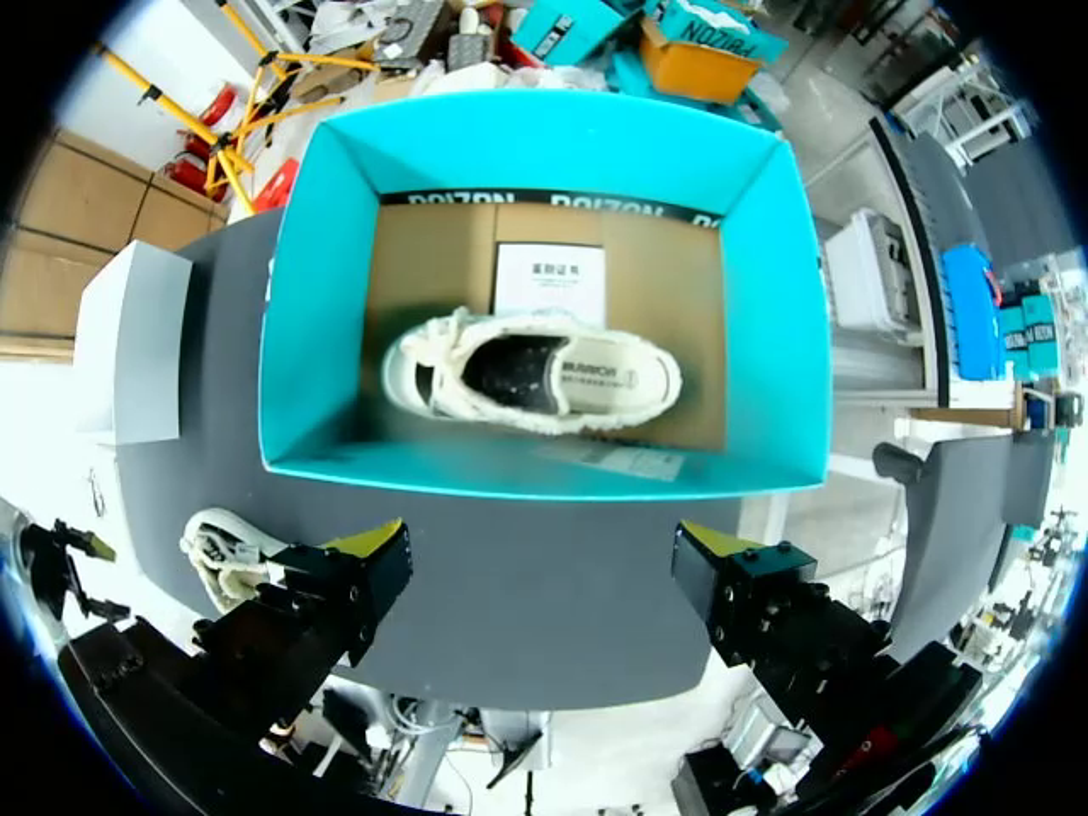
Q: Starting from the middle of the photo, should the arm slide left or right to touch the teal box @ (368, 153)?
A: left
Q: If a curtain were drawn across the photo starting from the left edge, would the teal box @ (368, 153) be hidden before the centre is?
A: yes
